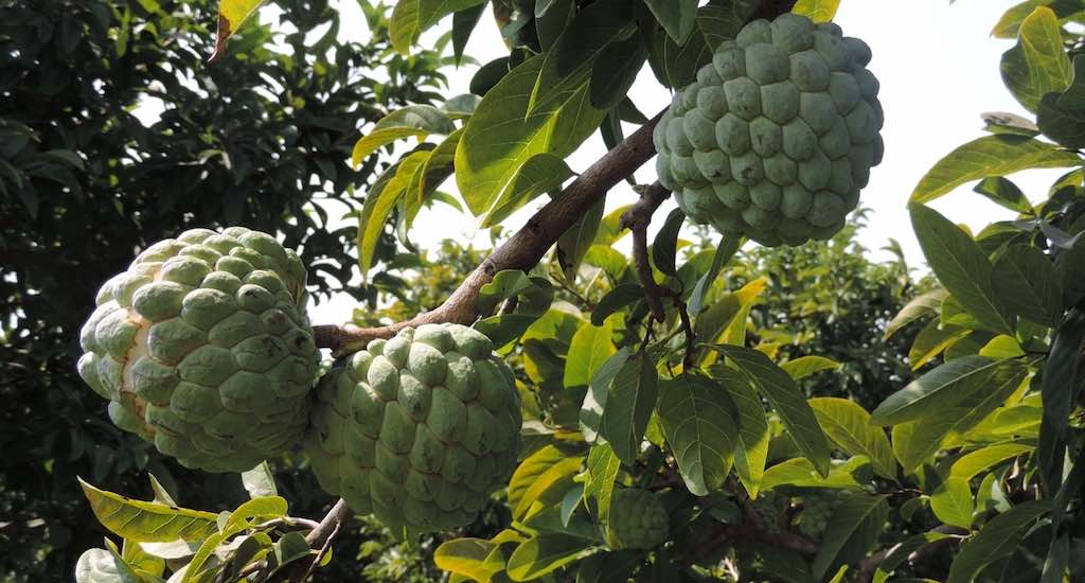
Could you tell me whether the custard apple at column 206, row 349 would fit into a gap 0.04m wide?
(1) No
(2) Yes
(1)
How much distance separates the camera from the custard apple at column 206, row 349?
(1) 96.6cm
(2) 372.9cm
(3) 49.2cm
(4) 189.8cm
(3)
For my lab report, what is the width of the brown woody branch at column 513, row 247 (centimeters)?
1.3cm
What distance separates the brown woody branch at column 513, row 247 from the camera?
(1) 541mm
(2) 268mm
(1)
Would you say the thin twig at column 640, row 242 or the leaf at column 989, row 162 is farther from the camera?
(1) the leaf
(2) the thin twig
(1)
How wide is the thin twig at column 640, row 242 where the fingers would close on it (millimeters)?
6mm
